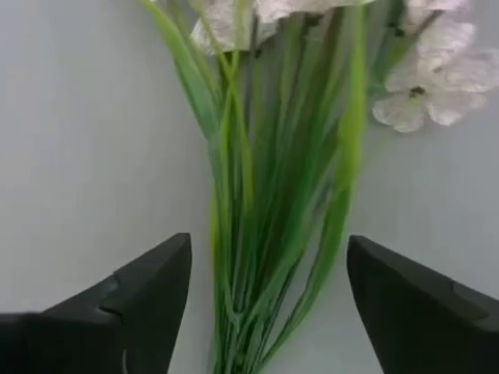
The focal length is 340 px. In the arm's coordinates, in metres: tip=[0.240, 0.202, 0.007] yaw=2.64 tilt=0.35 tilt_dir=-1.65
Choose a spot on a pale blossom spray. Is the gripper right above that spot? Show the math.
Pale blossom spray: pixel (269, 178)
Going straight down, the gripper lands at: (273, 245)
Error right in the image ~ -0.002 m
Error up in the image ~ 0.022 m
Image right, in the arm's axes = (cos(yaw), sin(yaw)) = (cos(2.64), sin(2.64)) = (-0.877, 0.481)
Image up, in the arm's axes = (-sin(yaw), cos(yaw)) = (-0.481, -0.877)
Move = error right * image right + error up * image up = -0.002 * (-0.877, 0.481) + 0.022 * (-0.481, -0.877) = (-0.009, -0.020) m
Goal = tip + move = (0.240, 0.202) + (-0.009, -0.020) = (0.231, 0.182) m
Distance to move = sqrt((-0.009)**2 + (-0.020)**2) = 0.022 m
Lined up (within 0.02 m)? 0.022 >= 0.02, so no
